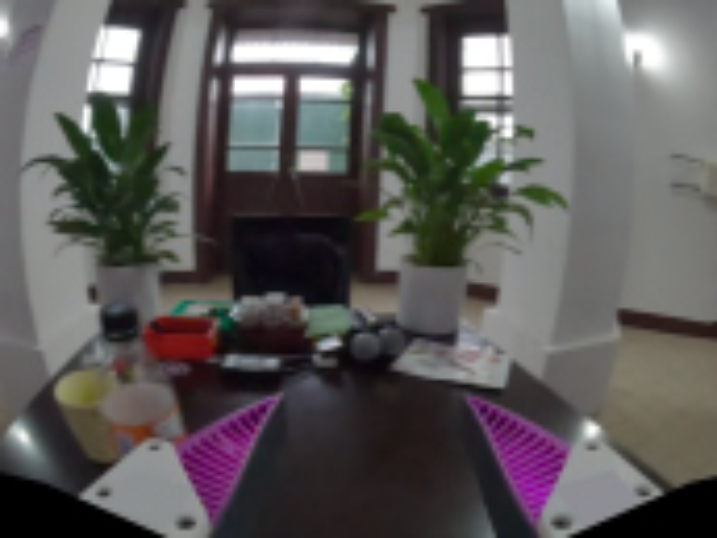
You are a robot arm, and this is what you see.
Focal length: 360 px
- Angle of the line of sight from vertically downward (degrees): 78
